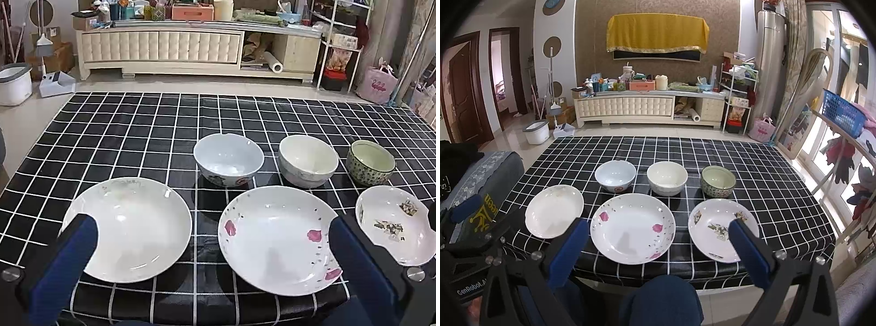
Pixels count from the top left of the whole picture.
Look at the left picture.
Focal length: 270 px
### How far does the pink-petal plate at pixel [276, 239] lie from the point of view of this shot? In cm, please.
The camera is 36.0 centimetres from the pink-petal plate at pixel [276, 239].

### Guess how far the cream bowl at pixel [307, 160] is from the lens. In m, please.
Roughly 0.496 metres from the viewpoint.

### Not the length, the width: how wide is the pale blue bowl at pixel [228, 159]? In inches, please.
Best guess: 4.4 inches.

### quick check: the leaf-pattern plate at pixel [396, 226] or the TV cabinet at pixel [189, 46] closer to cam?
That's the leaf-pattern plate.

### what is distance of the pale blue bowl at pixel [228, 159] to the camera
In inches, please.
Its depth is about 18.8 inches.

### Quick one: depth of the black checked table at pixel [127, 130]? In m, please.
Depth: 0.568 metres.

